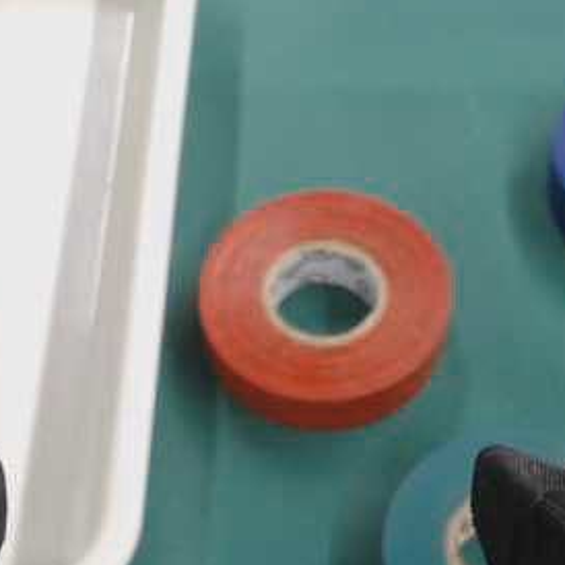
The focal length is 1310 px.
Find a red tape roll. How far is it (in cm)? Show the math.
Pixel: (345, 380)
Edges: (201, 311), (452, 311)
Apparent span = 452 − 201 = 251 px
Actual span ≈ 7.3 cm
Distance from the camera = focal length × actual span ÷ apparent span = 1310 × 7.3 ÷ 251 = 38.1 cm
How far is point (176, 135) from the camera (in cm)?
39.0
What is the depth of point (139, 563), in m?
0.37
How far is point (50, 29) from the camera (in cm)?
46.7
